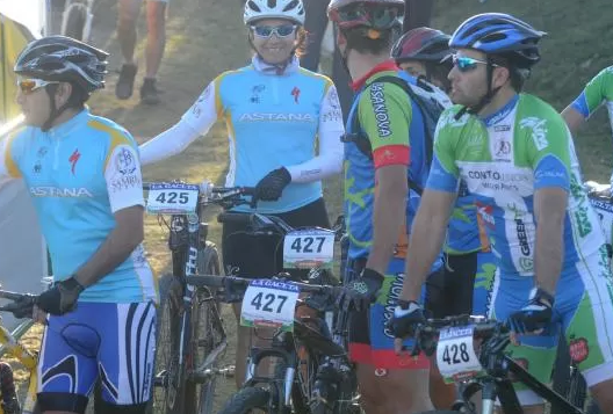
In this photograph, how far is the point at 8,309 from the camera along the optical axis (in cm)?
1107

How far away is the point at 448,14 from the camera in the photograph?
1353 inches

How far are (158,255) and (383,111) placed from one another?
1013cm

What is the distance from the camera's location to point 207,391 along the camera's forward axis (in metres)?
15.3

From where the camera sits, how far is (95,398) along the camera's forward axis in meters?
11.5

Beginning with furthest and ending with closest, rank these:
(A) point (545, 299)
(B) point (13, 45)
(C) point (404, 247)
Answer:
(B) point (13, 45) > (C) point (404, 247) > (A) point (545, 299)

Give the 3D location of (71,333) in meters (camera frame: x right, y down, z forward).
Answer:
(-0.83, 0.45, 11.05)

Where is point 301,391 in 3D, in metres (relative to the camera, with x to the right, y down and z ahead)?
(-0.02, 0.67, 11.44)

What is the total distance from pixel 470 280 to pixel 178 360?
209cm

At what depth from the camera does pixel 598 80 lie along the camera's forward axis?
14.9 metres

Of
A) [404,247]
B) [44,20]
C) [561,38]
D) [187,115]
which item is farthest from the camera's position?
[561,38]

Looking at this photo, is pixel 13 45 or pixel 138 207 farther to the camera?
pixel 13 45

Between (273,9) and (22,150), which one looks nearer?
(22,150)

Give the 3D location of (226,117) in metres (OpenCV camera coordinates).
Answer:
(-0.36, -0.41, 14.26)

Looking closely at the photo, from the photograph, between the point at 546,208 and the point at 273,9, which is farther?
the point at 273,9

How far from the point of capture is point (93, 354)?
1113 cm

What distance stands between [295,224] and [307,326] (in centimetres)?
240

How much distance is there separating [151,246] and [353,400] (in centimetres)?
1008

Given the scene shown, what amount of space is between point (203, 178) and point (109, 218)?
1377 cm

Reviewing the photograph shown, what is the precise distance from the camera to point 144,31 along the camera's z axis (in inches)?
1381

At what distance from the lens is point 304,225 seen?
1421cm

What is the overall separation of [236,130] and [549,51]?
16.9 m

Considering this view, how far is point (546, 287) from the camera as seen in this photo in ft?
32.2
